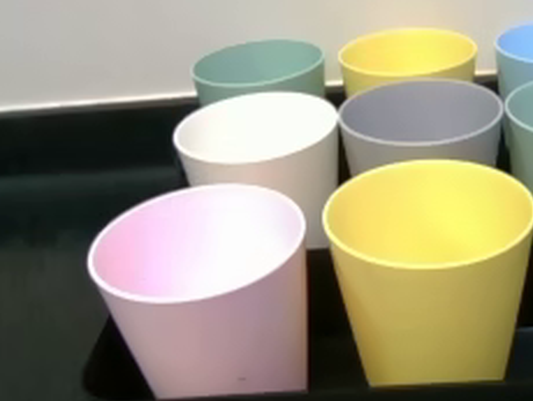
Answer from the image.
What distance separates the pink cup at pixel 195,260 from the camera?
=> 286 mm
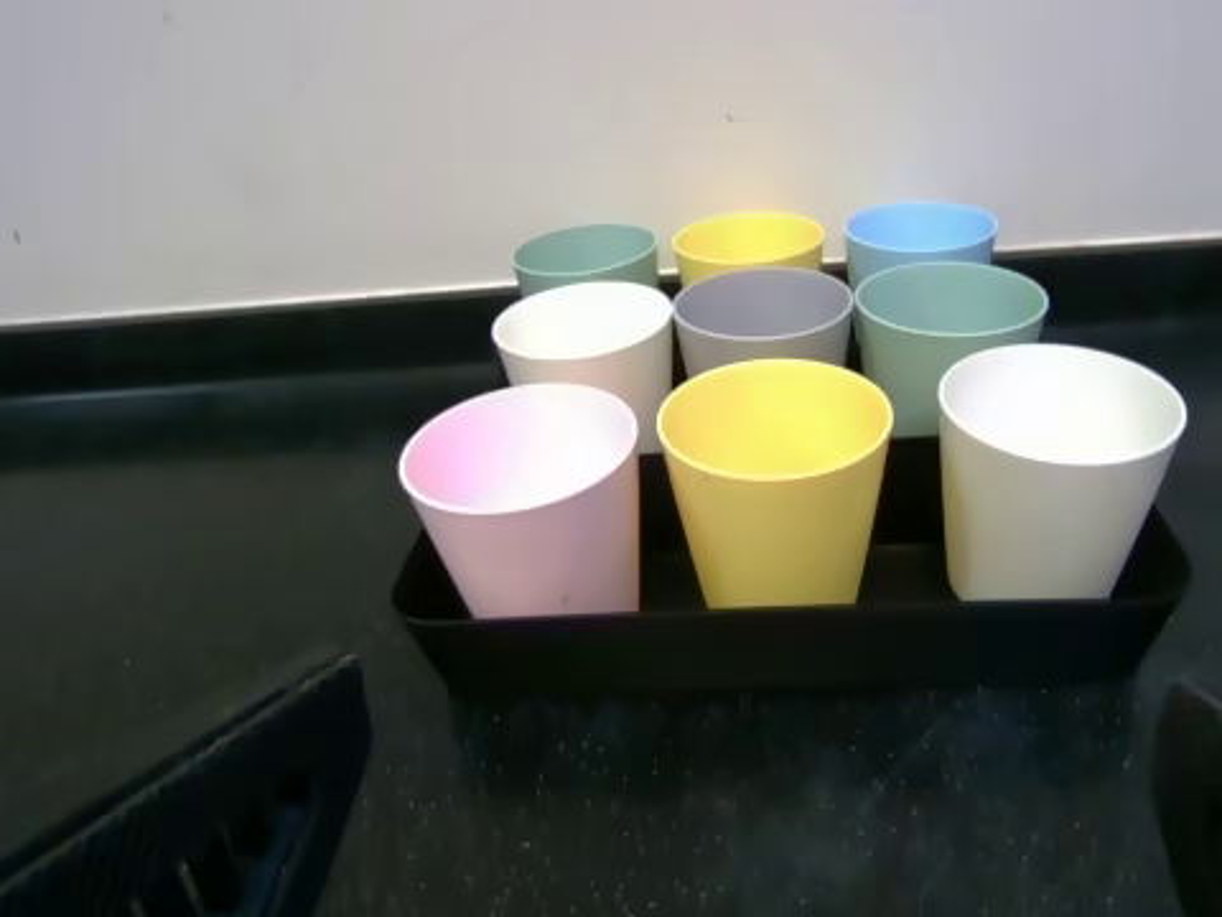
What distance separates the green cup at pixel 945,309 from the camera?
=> 358 mm
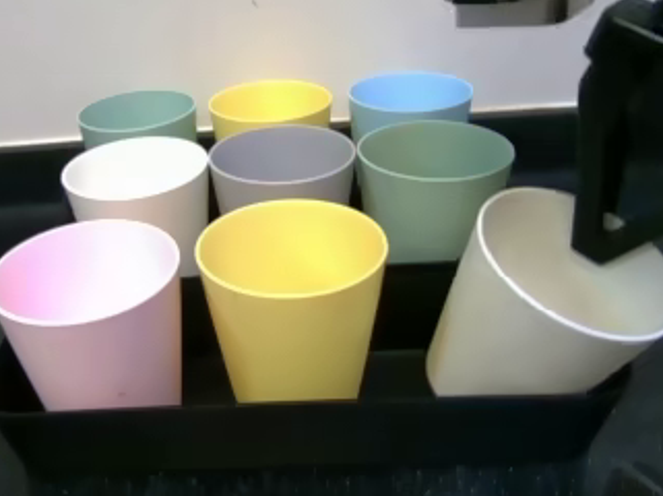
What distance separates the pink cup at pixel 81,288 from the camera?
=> 285 mm
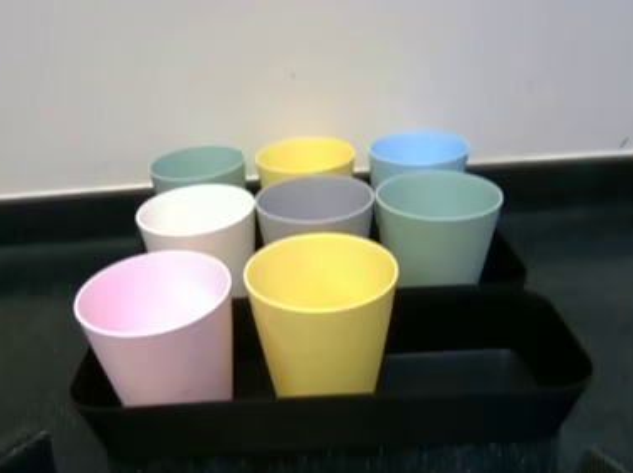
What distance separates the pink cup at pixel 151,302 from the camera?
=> 286 mm
